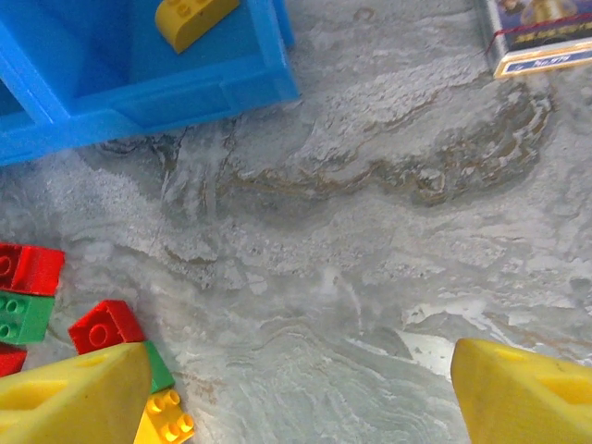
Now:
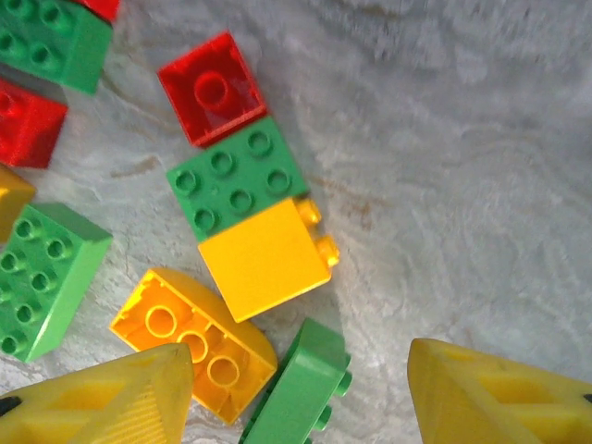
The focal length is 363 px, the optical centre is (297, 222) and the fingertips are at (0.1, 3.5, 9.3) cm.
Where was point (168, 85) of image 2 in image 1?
[74, 336]
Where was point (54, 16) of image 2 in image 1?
[13, 306]
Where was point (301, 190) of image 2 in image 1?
[166, 383]
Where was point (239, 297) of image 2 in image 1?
out of view
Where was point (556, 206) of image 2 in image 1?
[329, 364]
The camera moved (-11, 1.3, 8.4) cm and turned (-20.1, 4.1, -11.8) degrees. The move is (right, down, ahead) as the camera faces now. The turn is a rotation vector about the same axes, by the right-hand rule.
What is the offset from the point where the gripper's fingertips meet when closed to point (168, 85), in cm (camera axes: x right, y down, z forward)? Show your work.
Match in image 1: (74, 336)
Lens distortion: small
With the camera's turn undone = (74, 336) rotated by (20.1, -4.1, 11.8) degrees = (37, 157)
Parallax in x = 37 - 168 = -131 px
Pixels from centre = 37 - 297 = -260 px
Depth = (focal length · move right - pixels from centre · move ahead) / parallax = (363 · (-11) - (-260) · 8.4) / (-131) = (-3993 - (-2184)) / (-131) = -1809 / (-131) = 13.8 cm
Right of the camera = (x - centre x) · depth / focal length = (168 - 297) · 13.8 / 363 = -4.9 cm
Down from the camera = (y - centre y) · depth / focal length = (85 - 222) · 13.8 / 363 = -5.2 cm
From the fingertips = (right, down, depth) - fingertips = (-4.9, -5.2, 13.8) - (0.1, 3.5, 9.3) = (-5.0, -8.7, 4.5) cm
Would the fingertips close on that exact spot? no
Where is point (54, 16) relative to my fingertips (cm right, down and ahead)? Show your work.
Match in image 1: (13, 306)
Lens distortion: small
With the camera's turn undone = (13, 306) rotated by (20.1, -4.1, 11.8) degrees = (-33, 112)
Parallax in y = 112 - 16 = 96 px
Pixels from centre = 112 - 222 = -110 px
Depth = (focal length · move down - pixels from centre · move ahead) / parallax = (363 · 1.3 - (-110) · 8.4) / 96 = (471.9 - (-924)) / 96 = 1395.9 / 96 = 14.5 cm
Right of the camera ≈ -9.8 cm
Down from the camera ≈ -8.3 cm
From the fingertips = (right, down, depth) - fingertips = (-9.8, -8.3, 14.5) - (0.1, 3.5, 9.3) = (-9.9, -11.8, 5.2) cm
Would the fingertips close on that exact spot? no
